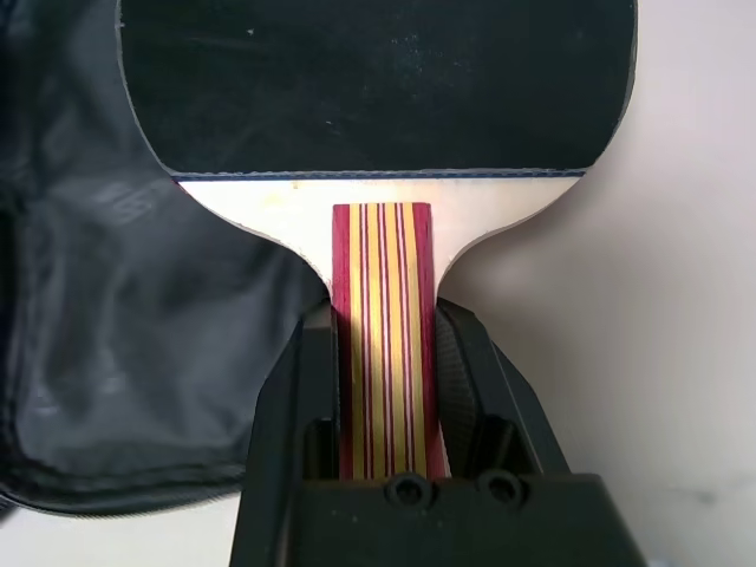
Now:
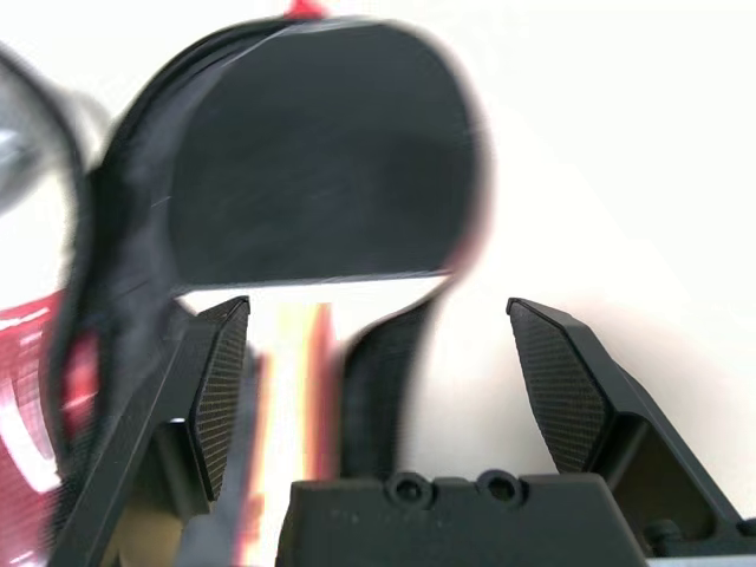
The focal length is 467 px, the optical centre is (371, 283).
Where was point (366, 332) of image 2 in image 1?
moved
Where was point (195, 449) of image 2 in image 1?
on the gripper
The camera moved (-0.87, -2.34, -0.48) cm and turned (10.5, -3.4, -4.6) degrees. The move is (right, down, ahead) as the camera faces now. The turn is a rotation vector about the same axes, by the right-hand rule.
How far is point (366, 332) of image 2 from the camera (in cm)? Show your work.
Same point in image 1: it moved, so can't triangulate
Estimated depth ≈ 20.1 cm
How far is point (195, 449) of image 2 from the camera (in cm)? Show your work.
Same point in image 1: it moves with the camera, so can't triangulate
Estimated depth ≈ 8.3 cm
